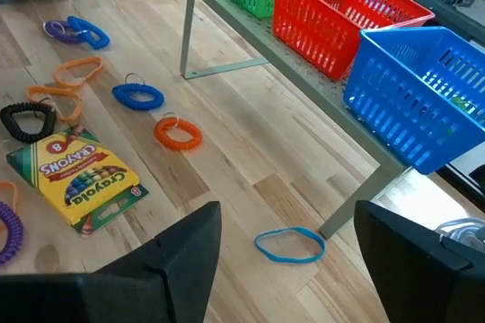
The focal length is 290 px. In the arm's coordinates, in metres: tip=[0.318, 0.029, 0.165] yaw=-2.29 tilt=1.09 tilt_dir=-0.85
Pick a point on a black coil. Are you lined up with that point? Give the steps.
Black coil: at (23, 107)
Spot straight below the gripper: (227, 320)
Error right in the image ≈ -0.246 m
Error up in the image ≈ 0.193 m
Image right, in the arm's axes = (cos(yaw), sin(yaw)) = (cos(-2.29), sin(-2.29)) = (-0.659, -0.752)
Image up, in the arm's axes = (-sin(yaw), cos(yaw)) = (0.752, -0.659)
Move = error right × image right + error up × image up = -0.246 × (-0.659, -0.752) + 0.193 × (0.752, -0.659) = (0.307, 0.058) m
New position = tip + move = (0.318, 0.029) + (0.307, 0.058) = (0.625, 0.087) m
Distance to move = √(0.307² + 0.058²) = 0.312 m
Lined up (within 0.02 m)? 0.312 ≥ 0.02, so no
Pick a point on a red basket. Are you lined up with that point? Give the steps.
Red basket: at (317, 25)
Spot straight below the gripper: (227, 320)
Error right in the image ≈ 0.039 m
Error up in the image ≈ 0.199 m
Image right, in the arm's axes = (cos(yaw), sin(yaw)) = (cos(-2.29), sin(-2.29)) = (-0.659, -0.752)
Image up, in the arm's axes = (-sin(yaw), cos(yaw)) = (0.752, -0.659)
Move = error right × image right + error up × image up = 0.039 × (-0.659, -0.752) + 0.199 × (0.752, -0.659) = (0.124, -0.160) m
New position = tip + move = (0.318, 0.029) + (0.124, -0.160) = (0.442, -0.131) m
Distance to move = √(0.124² + (-0.160)²) = 0.202 m
Lined up (within 0.02 m)? 0.202 ≥ 0.02, so no
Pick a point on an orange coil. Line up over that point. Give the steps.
Orange coil: at (167, 122)
Spot straight below the gripper: (227, 320)
Error right in the image ≈ -0.096 m
Error up in the image ≈ 0.214 m
Image right, in the arm's axes = (cos(yaw), sin(yaw)) = (cos(-2.29), sin(-2.29)) = (-0.659, -0.752)
Image up, in the arm's axes = (-sin(yaw), cos(yaw)) = (0.752, -0.659)
Move = error right × image right + error up × image up = -0.096 × (-0.659, -0.752) + 0.214 × (0.752, -0.659) = (0.224, -0.069) m
New position = tip + move = (0.318, 0.029) + (0.224, -0.069) = (0.542, -0.040) m
Distance to move = √(0.224² + (-0.069)²) = 0.234 m
Lined up to begin with (within 0.02 m)? 0.234 ≥ 0.02, so no
